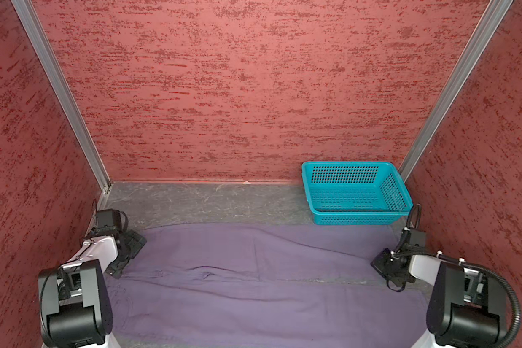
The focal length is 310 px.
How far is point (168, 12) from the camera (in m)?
0.79
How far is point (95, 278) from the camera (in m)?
0.50
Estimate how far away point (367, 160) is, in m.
1.18
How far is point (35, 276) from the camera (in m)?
0.85
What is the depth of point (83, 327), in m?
0.48
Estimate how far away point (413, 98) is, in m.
0.98
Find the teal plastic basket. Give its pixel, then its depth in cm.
(346, 192), 120.8 cm
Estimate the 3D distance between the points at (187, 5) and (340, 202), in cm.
82.0
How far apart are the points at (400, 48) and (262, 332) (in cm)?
89.7
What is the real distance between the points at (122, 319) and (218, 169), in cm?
64.5
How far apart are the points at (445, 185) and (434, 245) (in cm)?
20.5
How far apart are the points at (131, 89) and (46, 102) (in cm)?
24.5
